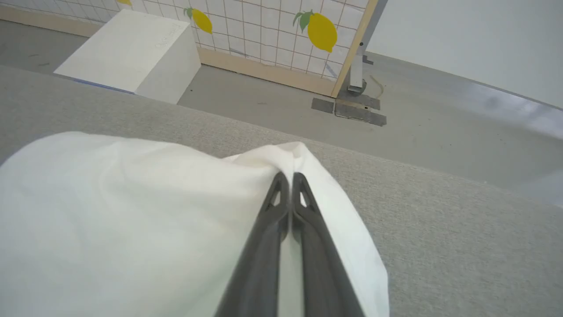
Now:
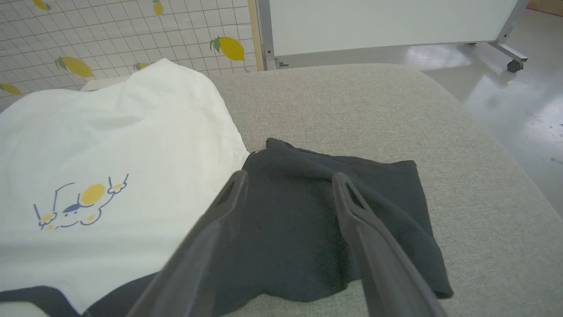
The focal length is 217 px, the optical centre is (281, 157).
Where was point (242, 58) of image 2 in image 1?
[328, 49]
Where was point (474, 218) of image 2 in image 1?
out of view
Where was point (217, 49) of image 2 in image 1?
[302, 27]
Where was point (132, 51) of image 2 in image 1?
out of view
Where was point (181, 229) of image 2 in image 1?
out of view
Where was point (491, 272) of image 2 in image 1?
out of view
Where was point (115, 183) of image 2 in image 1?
out of view
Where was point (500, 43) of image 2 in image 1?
out of view
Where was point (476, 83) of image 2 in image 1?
out of view
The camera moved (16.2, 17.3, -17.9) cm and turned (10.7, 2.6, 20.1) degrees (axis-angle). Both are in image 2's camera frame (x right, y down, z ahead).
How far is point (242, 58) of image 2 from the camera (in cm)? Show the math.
Same point in image 1: (328, 49)
Lens distortion: small
Corrected for the turn = (328, 49) rotated by (-10.7, -2.6, -20.1) degrees = (285, 89)
Parallax in x = 285 - 242 = 43 px
Pixels from centre = 285 - 281 = 4 px
Depth = (focal length · move right - pixels from centre · move ahead) / parallax = (217 · 16.2 - 4 · (-17.9)) / 43 = (3515.4 - (-71.6)) / 43 = 3587 / 43 = 83.4 cm
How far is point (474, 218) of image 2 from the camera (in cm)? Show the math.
Same point in image 1: out of view, so can't triangulate
Depth by eye ≈ 17.9 cm
